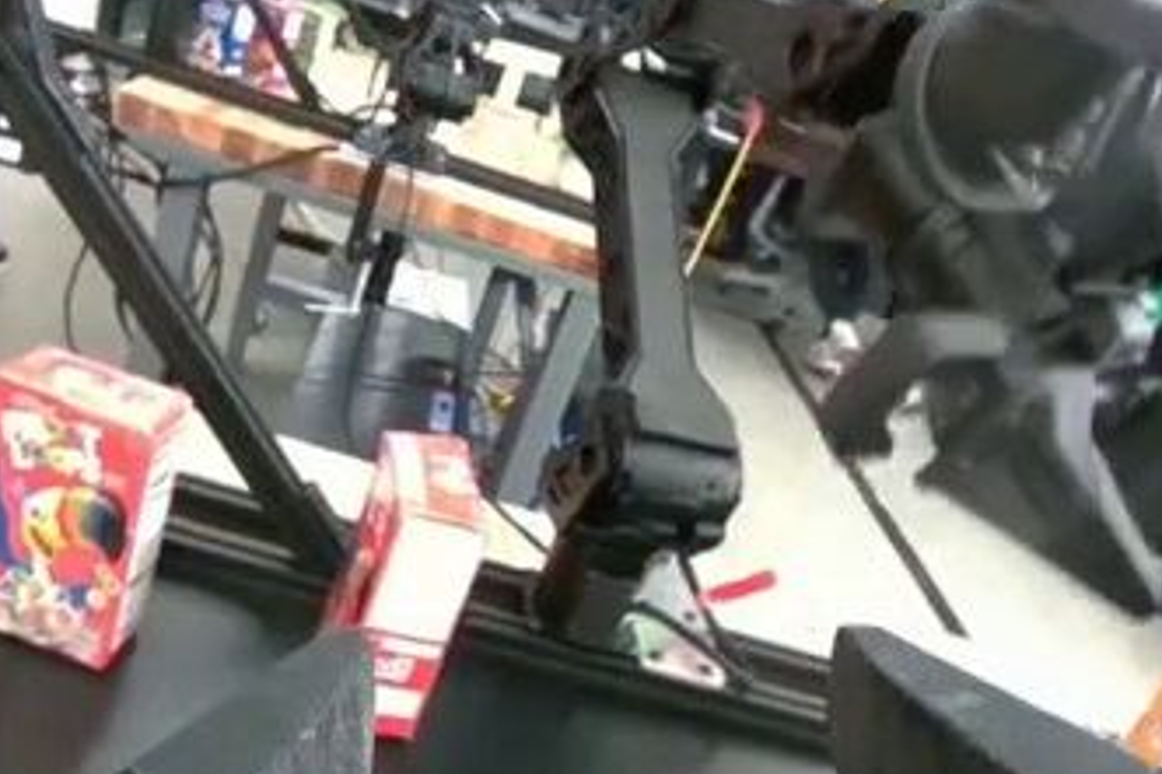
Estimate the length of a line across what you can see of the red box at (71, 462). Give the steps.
Physical span ≈ 12.6 cm
Opposite edges: (28, 640), (97, 361)
Span in the image = √((97 − 28)² + (640 − 361)²) = 287 px
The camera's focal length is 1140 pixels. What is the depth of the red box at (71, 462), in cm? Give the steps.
Depth = focal length × physical span ÷ span in the image = 1140 × 12.6 ÷ 287 = 50.0 cm
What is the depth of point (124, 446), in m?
0.458
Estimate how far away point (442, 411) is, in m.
2.600
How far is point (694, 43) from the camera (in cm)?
58.5
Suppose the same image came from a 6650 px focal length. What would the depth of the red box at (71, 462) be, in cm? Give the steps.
Depth = focal length × physical span ÷ span in the image = 6650 × 12.6 ÷ 287 = 292.0 cm
